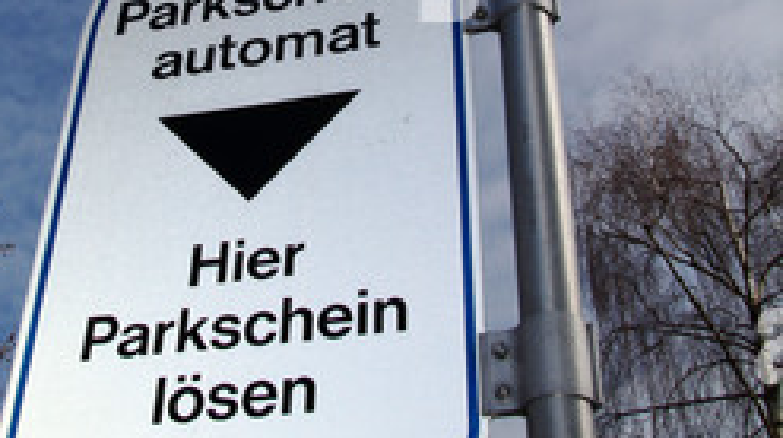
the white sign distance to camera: 1.69 metres
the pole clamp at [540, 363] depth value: 1.52 metres
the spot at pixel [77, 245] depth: 1.74 metres
